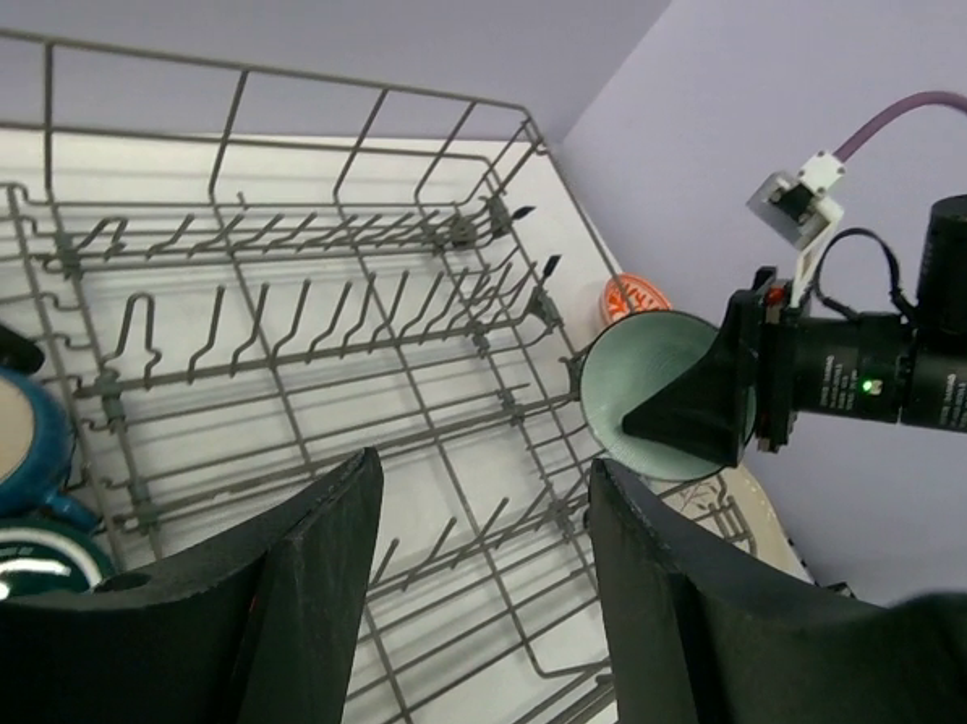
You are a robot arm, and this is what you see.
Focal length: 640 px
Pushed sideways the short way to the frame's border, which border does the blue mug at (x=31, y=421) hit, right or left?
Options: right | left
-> left
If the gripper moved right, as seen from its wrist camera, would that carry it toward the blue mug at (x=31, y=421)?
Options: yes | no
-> no
